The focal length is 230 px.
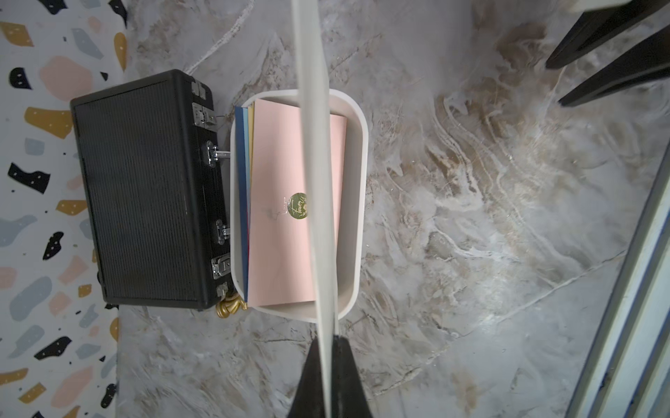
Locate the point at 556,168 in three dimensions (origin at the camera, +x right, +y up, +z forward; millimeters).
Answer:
(246, 50, 255)

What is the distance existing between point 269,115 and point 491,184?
0.266 meters

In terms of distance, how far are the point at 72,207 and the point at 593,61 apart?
2.316ft

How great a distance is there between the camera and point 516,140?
261 millimetres

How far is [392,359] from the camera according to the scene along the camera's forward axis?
1.060 feet

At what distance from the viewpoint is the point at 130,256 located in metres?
0.344

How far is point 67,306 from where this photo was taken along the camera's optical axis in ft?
1.278

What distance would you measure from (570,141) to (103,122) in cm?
58.3

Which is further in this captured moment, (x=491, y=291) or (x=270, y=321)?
(x=270, y=321)

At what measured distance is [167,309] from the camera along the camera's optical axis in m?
0.419

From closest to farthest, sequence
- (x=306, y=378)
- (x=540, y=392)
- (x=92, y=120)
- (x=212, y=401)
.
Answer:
1. (x=306, y=378)
2. (x=540, y=392)
3. (x=92, y=120)
4. (x=212, y=401)

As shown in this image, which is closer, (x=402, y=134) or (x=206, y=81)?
(x=402, y=134)

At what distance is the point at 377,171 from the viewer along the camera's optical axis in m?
0.305

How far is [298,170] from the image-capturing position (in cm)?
28.3

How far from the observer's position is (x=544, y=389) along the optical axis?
0.917 feet

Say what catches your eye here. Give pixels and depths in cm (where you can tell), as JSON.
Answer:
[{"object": "pale envelope", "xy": [312, 145]}, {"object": "case", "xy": [145, 188], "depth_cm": 32.4}, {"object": "box", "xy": [362, 180], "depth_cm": 24.8}, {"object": "pink envelope", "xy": [282, 253], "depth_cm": 28.4}]

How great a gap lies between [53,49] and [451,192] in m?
0.573

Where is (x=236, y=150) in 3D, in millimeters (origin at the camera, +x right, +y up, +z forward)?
(-112, 74, 279)
